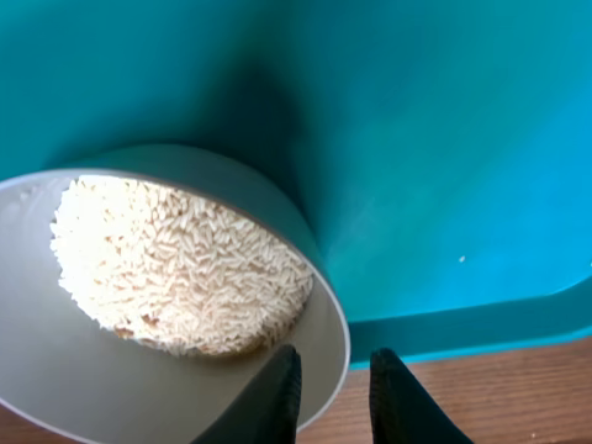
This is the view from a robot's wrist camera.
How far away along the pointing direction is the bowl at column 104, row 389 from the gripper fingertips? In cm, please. 3.7
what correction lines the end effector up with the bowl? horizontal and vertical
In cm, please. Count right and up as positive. -8.8, -5.1
